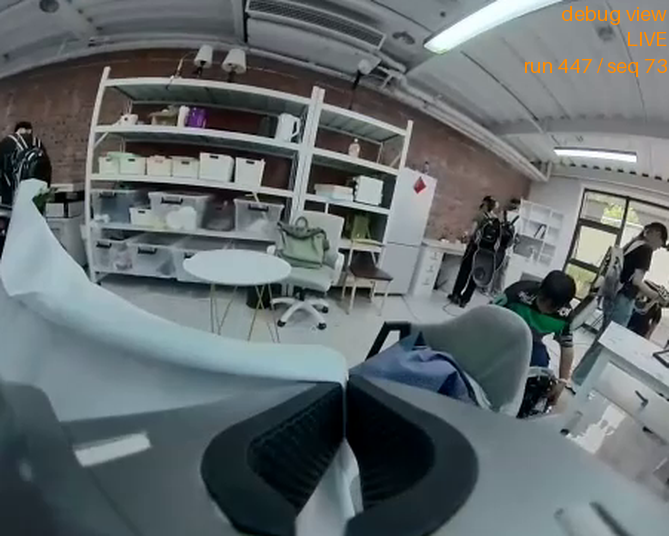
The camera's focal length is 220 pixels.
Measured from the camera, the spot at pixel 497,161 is 344 centimeters away.
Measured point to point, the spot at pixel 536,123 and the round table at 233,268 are 385 centimeters apart.
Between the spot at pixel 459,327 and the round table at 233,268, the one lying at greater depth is the round table at 233,268.
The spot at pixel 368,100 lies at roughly 251 centimeters from the camera.
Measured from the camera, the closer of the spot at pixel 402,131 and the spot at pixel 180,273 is the spot at pixel 180,273.
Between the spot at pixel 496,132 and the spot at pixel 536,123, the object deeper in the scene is the spot at pixel 496,132.
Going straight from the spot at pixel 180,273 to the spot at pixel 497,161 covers 520 centimeters.
